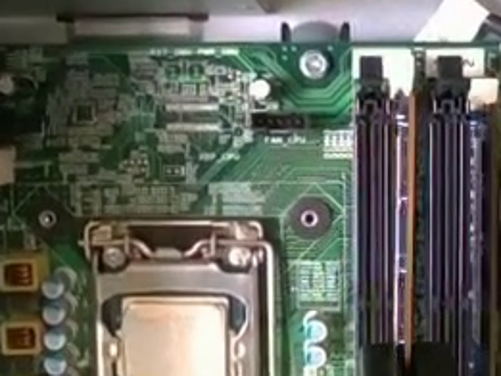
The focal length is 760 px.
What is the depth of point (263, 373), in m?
0.216
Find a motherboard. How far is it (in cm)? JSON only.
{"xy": [29, 263], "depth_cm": 21.4}
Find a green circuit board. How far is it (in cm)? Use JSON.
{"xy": [119, 129], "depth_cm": 21.4}
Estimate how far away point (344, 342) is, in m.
0.214
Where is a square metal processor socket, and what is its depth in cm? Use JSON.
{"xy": [175, 359], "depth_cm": 21.4}
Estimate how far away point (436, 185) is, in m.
0.202
